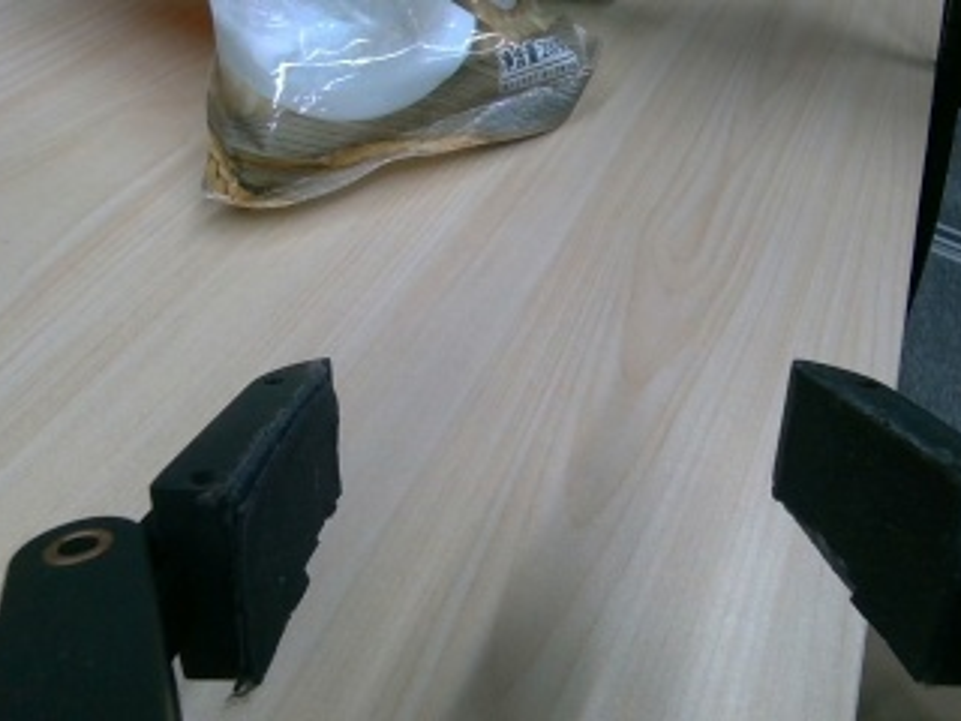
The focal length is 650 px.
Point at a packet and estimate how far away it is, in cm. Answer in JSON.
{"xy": [358, 82], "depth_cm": 19.2}
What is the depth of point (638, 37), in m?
0.28
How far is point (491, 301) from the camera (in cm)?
18.6
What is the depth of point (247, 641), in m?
0.07
